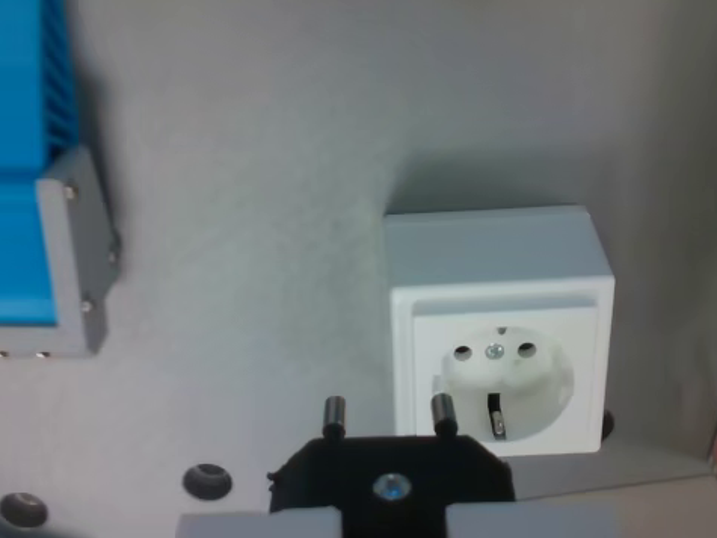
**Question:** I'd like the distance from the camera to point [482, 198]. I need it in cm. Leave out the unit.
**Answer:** 28.4

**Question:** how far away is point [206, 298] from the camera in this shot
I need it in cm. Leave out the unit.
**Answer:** 30.1

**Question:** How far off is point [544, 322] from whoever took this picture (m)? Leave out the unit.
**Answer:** 0.248

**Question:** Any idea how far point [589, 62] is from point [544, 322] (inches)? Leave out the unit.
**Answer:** 3.0

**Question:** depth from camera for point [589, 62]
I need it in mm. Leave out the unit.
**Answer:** 263

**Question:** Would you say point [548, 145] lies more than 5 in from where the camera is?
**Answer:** Yes.

